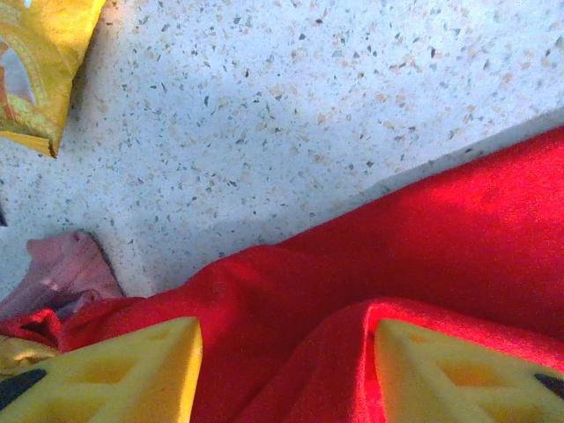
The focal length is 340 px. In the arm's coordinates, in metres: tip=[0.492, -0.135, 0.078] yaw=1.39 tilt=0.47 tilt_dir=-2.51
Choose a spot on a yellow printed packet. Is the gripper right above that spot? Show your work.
Yellow printed packet: pixel (46, 34)
Going straight down, the gripper lands at: (331, 275)
Offset right in the picture ~ -0.134 m
Offset up in the picture ~ 0.106 m
Picture right, in the arm's axes = (cos(yaw), sin(yaw)) = (cos(1.39), sin(1.39)) = (0.180, 0.984)
Picture up, in the arm's axes = (-sin(yaw), cos(yaw)) = (-0.984, 0.180)
Move = offset right * picture right + offset up * picture up = -0.134 * (0.180, 0.984) + 0.106 * (-0.984, 0.180) = (-0.128, -0.113) m
Goal = tip + move = (0.492, -0.135) + (-0.128, -0.113) = (0.364, -0.248) m
Length of the move = sqrt((-0.128)**2 + (-0.113)**2) = 0.171 m
Lined up (within 0.02 m)? 0.171 >= 0.02, so no
